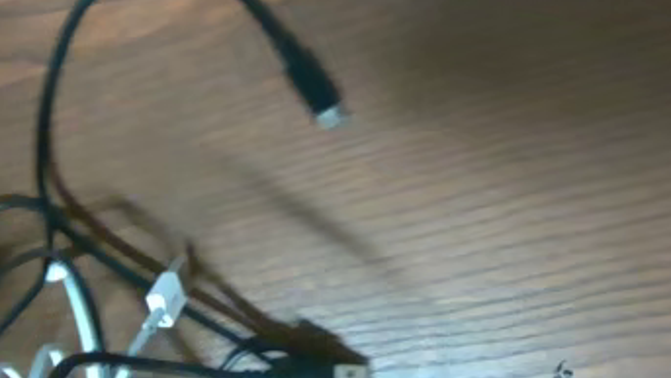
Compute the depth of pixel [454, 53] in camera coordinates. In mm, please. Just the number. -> 219
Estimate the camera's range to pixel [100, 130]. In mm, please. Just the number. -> 242
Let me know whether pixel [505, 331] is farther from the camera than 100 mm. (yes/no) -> yes
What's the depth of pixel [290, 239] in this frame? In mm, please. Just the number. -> 227
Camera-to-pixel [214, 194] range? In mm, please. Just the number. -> 233
